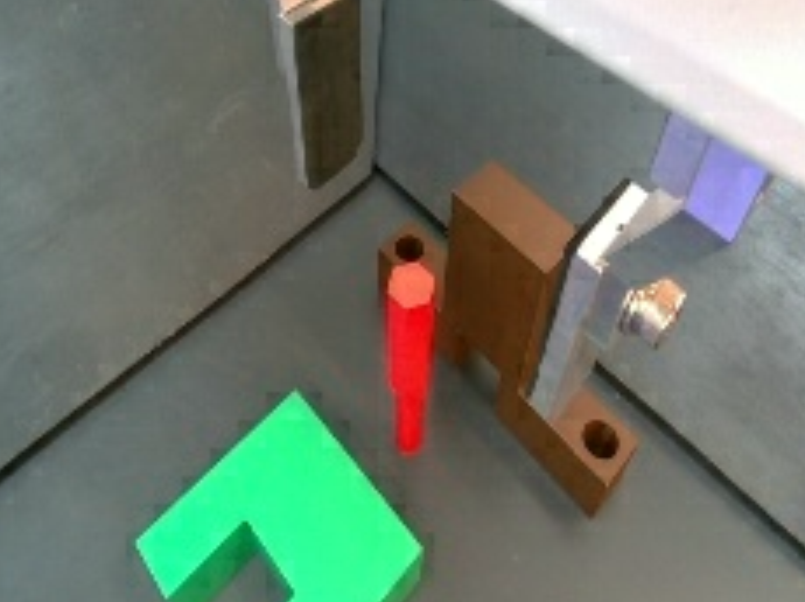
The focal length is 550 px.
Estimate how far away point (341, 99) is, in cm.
16.8
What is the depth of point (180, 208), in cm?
35.3
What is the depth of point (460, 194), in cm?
27.7
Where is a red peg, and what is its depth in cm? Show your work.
Location: (411, 355)
Edges: (411, 264), (411, 453)
Size in the image = 453 - 264 = 189 px
Real size: about 9.9 cm
Distance = focal length * real size / size in the image = 550 * 9.9 / 189 = 28.8 cm
